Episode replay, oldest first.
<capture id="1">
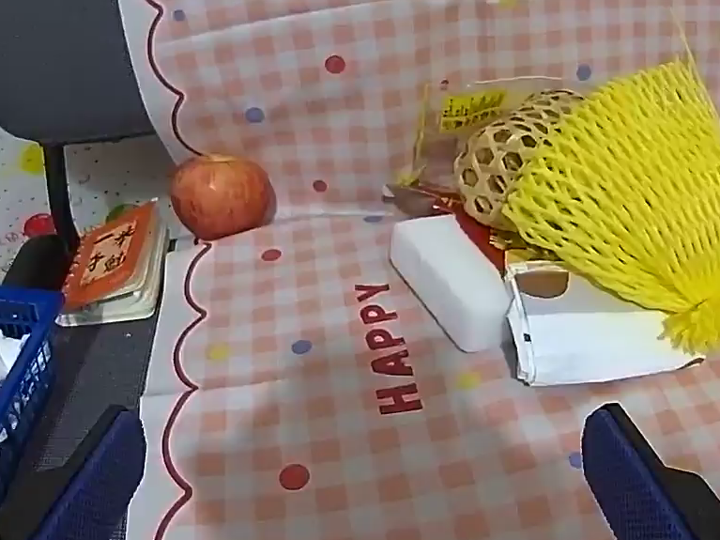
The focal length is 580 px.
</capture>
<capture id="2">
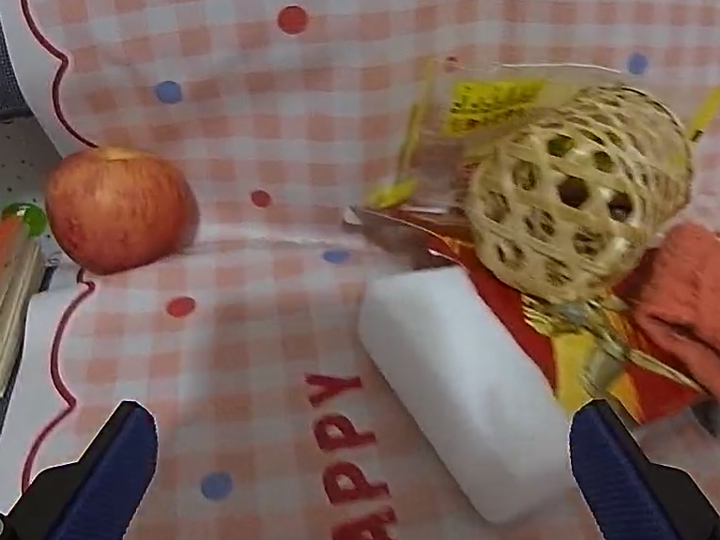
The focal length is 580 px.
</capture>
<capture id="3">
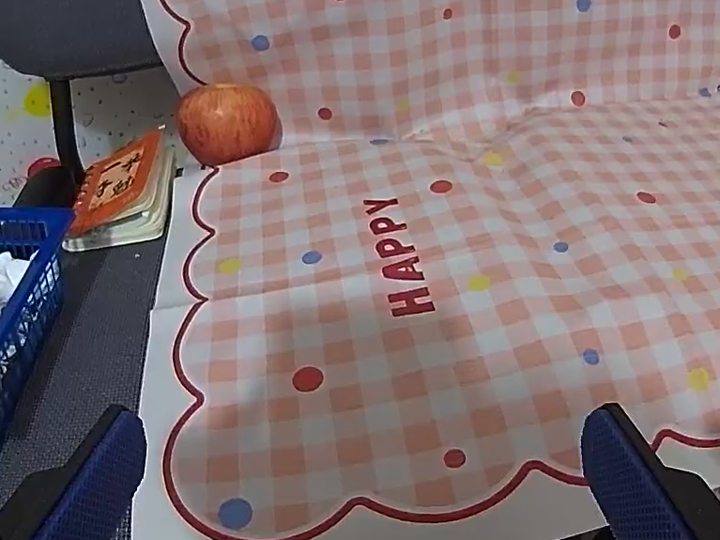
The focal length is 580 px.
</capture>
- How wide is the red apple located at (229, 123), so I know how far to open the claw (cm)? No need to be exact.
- Around 8 centimeters
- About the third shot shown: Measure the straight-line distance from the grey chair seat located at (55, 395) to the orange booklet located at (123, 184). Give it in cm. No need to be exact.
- Around 18 centimeters
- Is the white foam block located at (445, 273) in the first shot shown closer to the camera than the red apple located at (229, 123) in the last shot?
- Yep
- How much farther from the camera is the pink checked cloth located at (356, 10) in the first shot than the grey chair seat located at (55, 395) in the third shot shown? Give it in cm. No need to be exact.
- 12 centimeters
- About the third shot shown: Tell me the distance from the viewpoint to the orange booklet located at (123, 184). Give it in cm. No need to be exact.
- Around 40 centimeters
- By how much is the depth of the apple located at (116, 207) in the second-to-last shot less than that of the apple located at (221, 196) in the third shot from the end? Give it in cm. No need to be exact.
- 16 centimeters
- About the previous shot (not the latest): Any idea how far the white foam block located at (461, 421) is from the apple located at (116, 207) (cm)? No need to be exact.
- Around 20 centimeters
